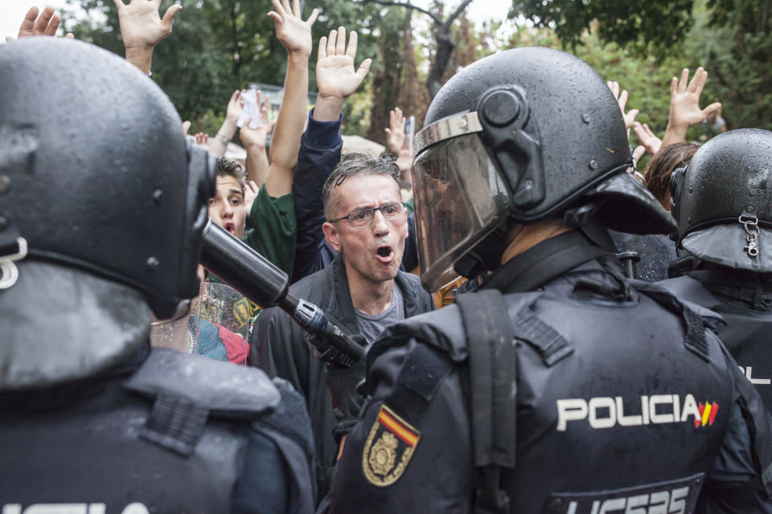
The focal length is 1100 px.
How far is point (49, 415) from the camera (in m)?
1.21
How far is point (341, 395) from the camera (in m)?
1.65
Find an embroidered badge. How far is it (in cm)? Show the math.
Pixel: (388, 448)
Opposite edges: (379, 486), (396, 414)
Apparent size = sqrt((396 - 379)^2 + (486 - 414)^2) = 74 px
Physical size: about 9.0 cm
Distance from the camera = focal length * physical size / apparent size = 1100 * 9.0 / 74 = 133.8 cm
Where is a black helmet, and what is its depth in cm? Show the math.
Pixel: (522, 156)
Opposite edges: (413, 187), (623, 129)
Apparent size = sqrt((623 - 413)^2 + (187 - 129)^2) = 218 px
Physical size: about 29.2 cm
Distance from the camera = focal length * physical size / apparent size = 1100 * 29.2 / 218 = 147.3 cm
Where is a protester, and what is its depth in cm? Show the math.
Pixel: (345, 288)
Opposite edges: (318, 486), (386, 158)
Apparent size = sqrt((386 - 318)^2 + (486 - 158)^2) = 335 px
Physical size: about 65.1 cm
Distance from the camera = focal length * physical size / apparent size = 1100 * 65.1 / 335 = 213.8 cm
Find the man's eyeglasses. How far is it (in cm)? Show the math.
Pixel: (371, 214)
Opposite edges: (330, 222), (404, 208)
Apparent size = sqrt((404 - 330)^2 + (222 - 208)^2) = 75 px
Physical size: about 14.9 cm
Distance from the camera = focal length * physical size / apparent size = 1100 * 14.9 / 75 = 218.5 cm
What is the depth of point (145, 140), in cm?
125.0
